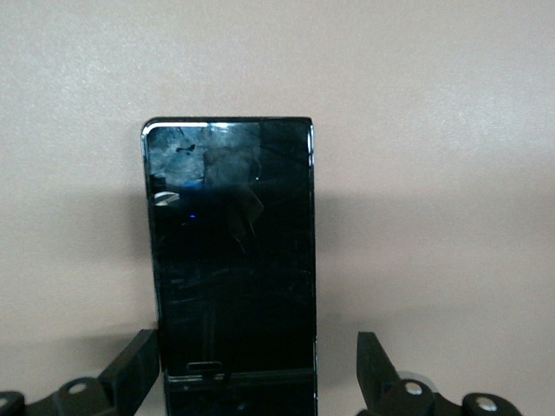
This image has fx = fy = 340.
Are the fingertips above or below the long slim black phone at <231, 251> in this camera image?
below
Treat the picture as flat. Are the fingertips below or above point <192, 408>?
above
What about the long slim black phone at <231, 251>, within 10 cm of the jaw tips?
yes
